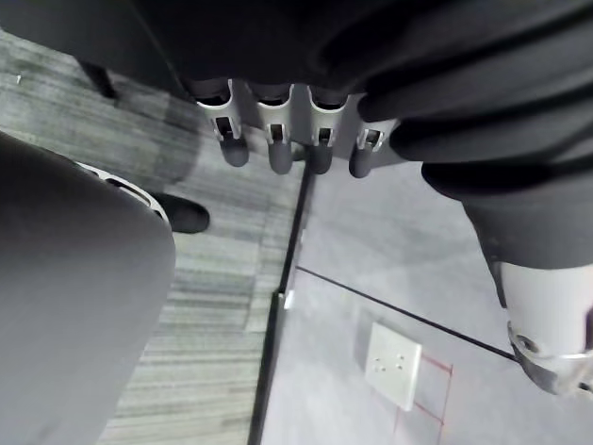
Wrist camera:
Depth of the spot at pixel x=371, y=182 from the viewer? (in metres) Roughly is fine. Approx. 0.49m.
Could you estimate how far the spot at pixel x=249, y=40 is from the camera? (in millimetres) Approx. 66mm.
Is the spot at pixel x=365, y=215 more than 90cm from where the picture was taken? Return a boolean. False
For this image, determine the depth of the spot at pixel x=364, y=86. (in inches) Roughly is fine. Approx. 3in.
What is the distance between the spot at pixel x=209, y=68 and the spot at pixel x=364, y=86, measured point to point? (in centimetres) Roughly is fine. Approx. 4cm.
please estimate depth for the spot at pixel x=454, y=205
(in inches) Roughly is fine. Approx. 13in.
